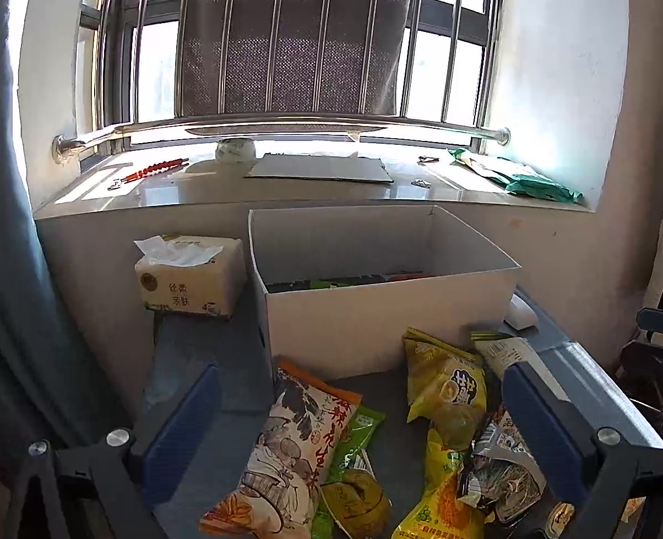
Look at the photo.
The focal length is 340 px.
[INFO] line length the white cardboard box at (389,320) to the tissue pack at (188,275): 10 inches
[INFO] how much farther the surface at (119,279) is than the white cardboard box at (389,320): 7 inches
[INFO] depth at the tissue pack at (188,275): 16 inches
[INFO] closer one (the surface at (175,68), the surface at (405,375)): The surface at (405,375)
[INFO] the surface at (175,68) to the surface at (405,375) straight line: 35 inches
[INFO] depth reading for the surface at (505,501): 7 inches
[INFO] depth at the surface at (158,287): 16 inches
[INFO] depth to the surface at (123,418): 25 inches
